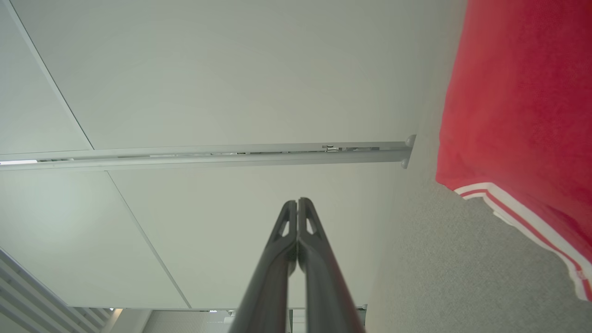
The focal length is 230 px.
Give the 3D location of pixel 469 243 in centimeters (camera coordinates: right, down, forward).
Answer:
(18.6, 6.3, 23.9)

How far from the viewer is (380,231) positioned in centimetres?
88.7

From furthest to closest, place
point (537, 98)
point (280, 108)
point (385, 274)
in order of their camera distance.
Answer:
point (280, 108), point (385, 274), point (537, 98)

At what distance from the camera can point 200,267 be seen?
107.7 cm

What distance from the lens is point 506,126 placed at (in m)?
0.15

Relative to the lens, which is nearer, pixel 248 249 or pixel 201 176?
pixel 201 176

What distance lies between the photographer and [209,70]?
0.58m

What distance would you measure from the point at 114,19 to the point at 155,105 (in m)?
0.21

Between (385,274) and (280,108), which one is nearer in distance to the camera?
(385,274)

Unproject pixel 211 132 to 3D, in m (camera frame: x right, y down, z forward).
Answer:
(-0.254, -0.159, 0.689)

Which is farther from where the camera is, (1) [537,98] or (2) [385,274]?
(2) [385,274]

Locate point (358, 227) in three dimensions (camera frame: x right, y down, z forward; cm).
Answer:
(24.4, 16.5, 88.5)

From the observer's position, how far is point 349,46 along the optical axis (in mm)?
536

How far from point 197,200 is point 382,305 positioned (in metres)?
0.68

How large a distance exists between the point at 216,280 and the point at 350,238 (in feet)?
2.32

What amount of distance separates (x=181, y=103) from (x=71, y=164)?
1.558 feet

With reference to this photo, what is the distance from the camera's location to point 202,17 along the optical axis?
1.689ft

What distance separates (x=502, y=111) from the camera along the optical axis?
0.500 feet

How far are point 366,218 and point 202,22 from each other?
0.78 meters

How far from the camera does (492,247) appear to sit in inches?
8.27

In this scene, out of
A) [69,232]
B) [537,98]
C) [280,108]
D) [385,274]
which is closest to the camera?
[537,98]

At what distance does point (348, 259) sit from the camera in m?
1.00
